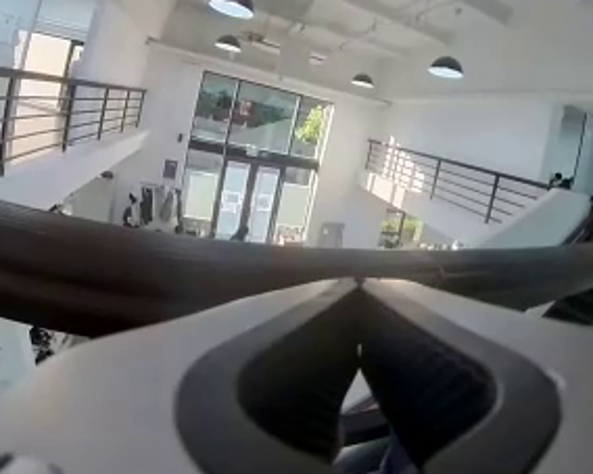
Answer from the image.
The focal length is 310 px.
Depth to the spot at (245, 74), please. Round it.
20 feet
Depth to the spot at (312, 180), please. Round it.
23 feet
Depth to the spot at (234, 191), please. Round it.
23 feet
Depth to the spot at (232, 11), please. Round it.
9 feet
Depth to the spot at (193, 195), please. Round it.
23 feet
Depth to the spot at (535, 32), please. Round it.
10 feet
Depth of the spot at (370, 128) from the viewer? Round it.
22 feet
